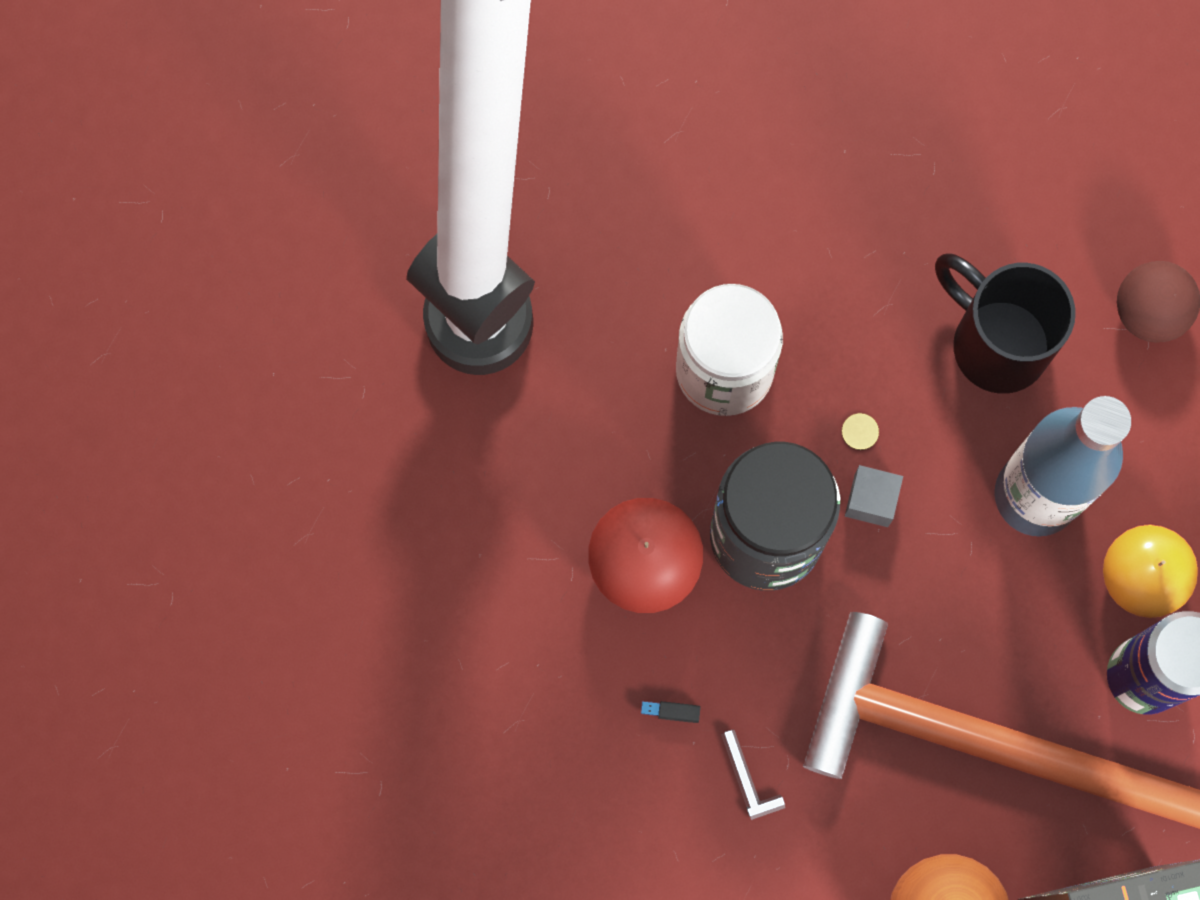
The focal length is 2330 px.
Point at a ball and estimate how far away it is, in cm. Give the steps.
Position in the image: (1158, 301)
Opposite edges: (1158, 261), (1158, 341)
Apparent span = 341 − 261 = 80 px
Real span ≈ 5.5 cm
Distance = focal length × real span / apparent span = 2330 × 5.5 / 80 = 160.2 cm
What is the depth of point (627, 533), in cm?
154.9
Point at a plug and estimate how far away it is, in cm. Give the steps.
Position in the image: (672, 711)
Opposite edges: (642, 708), (699, 714)
Apparent span = √((699 − 642)² + (714 − 708)²) = 57 px
Real span ≈ 3.9 cm
Distance = focal length × real span / apparent span = 2330 × 3.9 / 57 = 159.4 cm
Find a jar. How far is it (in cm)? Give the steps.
Position in the image: (773, 515)
Opposite edges: (719, 488), (826, 542)
Apparent span = √((826 − 719)² + (542 − 488)²) = 120 px
Real span ≈ 7.6 cm
Distance = focal length × real span / apparent span = 2330 × 7.6 / 120 = 147.6 cm
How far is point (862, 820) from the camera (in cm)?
157.8
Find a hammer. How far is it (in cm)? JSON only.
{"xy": [969, 735], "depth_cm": 156.4}
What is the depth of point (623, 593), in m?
1.554
